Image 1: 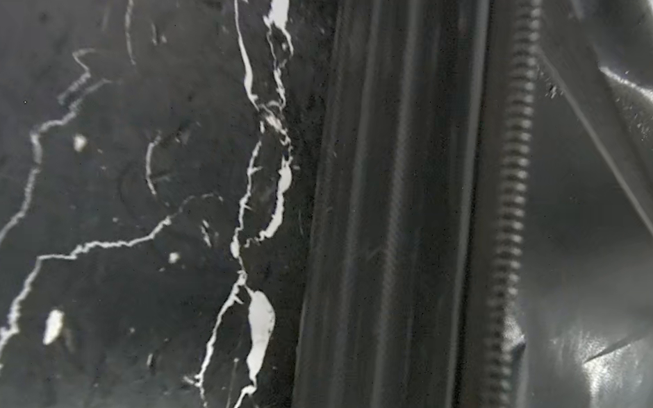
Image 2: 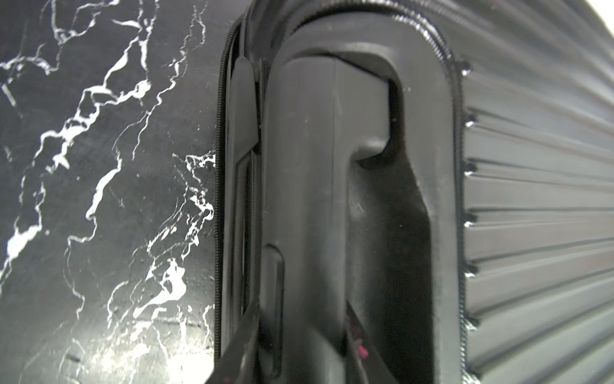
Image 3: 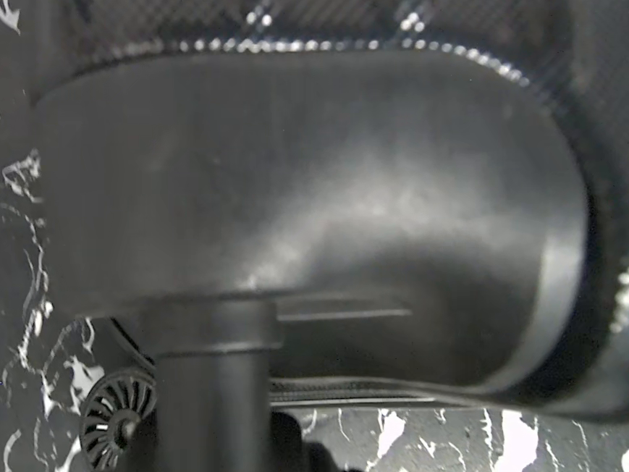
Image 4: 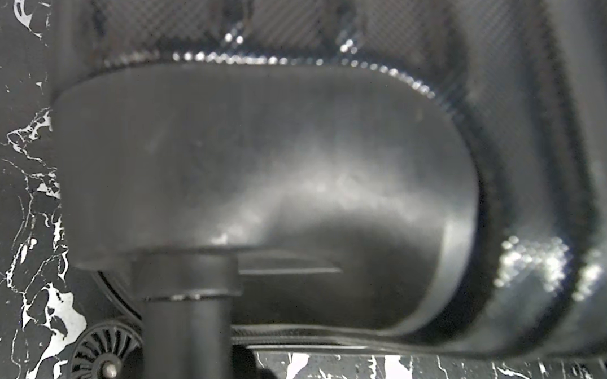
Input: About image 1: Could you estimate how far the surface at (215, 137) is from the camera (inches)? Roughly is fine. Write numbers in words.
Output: Six inches
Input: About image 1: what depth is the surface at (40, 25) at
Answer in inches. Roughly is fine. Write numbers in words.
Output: Five inches
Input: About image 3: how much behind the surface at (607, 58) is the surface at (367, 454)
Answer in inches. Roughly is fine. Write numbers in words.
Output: Eight inches
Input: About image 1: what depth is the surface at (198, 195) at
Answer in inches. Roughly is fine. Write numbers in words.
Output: Six inches
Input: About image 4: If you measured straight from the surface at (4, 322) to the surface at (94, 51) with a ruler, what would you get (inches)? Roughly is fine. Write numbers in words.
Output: Nine inches
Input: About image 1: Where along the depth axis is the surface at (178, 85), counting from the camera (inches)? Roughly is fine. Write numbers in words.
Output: Six inches
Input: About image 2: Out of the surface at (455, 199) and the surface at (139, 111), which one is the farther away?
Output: The surface at (139, 111)
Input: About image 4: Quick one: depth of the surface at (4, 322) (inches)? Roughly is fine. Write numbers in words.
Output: Eight inches
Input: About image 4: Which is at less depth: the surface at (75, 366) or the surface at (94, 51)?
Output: The surface at (94, 51)
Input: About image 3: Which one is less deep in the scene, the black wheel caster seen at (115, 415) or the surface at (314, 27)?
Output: The surface at (314, 27)
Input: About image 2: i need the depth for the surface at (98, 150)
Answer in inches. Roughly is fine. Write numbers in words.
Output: Eight inches
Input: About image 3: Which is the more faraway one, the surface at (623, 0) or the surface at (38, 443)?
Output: The surface at (38, 443)
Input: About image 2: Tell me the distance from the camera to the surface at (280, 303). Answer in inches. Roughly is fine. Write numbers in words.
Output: Three inches
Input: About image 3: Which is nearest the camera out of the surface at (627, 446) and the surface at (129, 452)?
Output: The surface at (129, 452)
